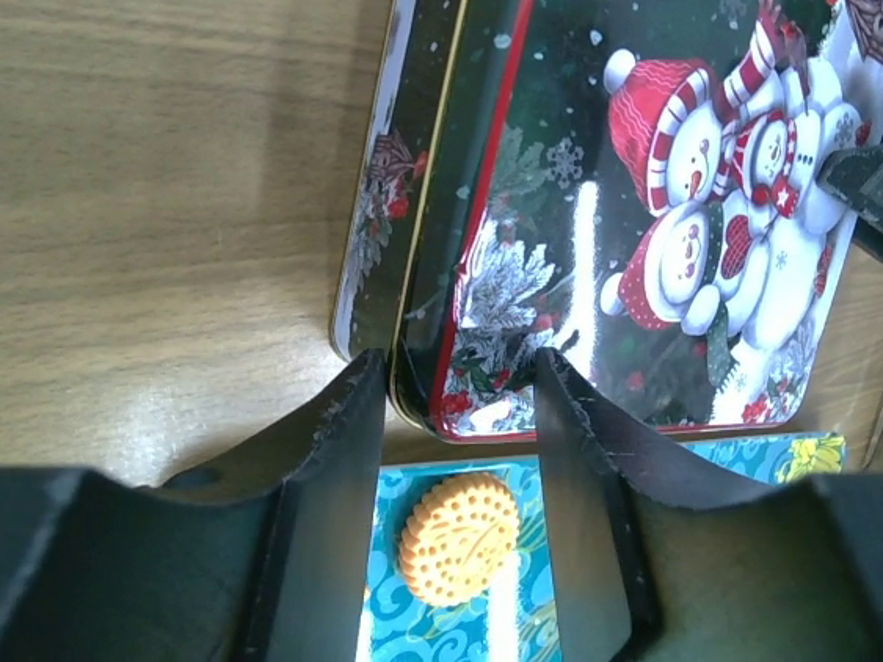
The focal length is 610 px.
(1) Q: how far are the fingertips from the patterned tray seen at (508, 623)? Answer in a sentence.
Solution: The distance from the fingertips to the patterned tray seen at (508, 623) is 6.7 in.
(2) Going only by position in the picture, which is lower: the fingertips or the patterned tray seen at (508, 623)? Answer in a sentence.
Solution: In the picture, the patterned tray seen at (508, 623) appears lower than the fingertips.
